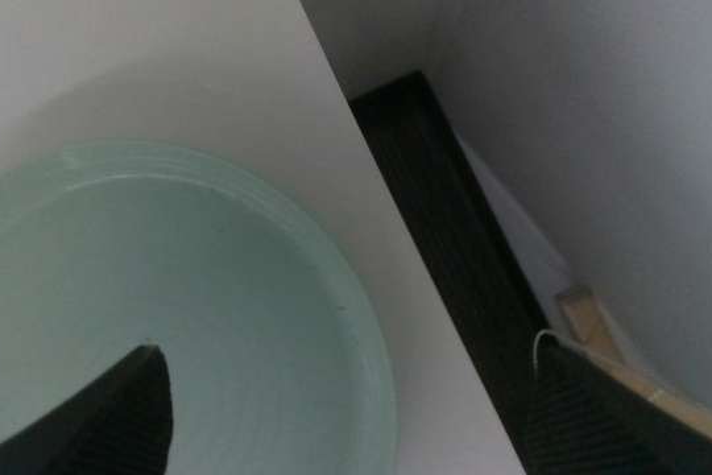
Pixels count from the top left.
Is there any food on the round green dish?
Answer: No, the visible part of the dish is empty.
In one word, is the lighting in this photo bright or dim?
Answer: Dim
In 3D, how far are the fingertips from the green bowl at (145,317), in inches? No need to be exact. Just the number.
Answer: 5
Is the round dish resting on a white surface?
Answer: Yes, the dish is resting on a white surface.
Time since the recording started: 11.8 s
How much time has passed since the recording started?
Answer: 11.8 seconds
